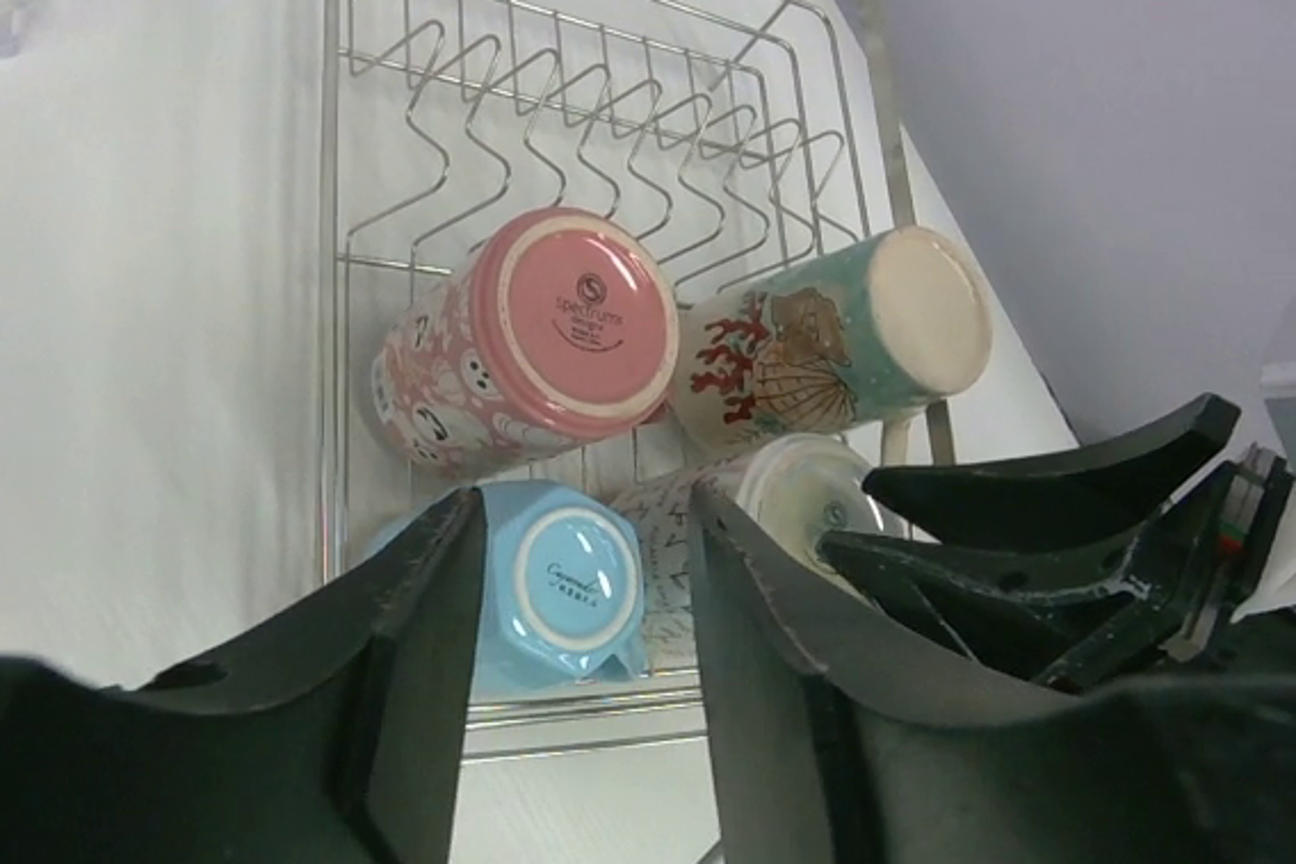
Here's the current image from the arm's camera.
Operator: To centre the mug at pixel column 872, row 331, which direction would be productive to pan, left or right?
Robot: right
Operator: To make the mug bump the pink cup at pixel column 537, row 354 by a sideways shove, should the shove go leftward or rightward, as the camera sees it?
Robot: leftward
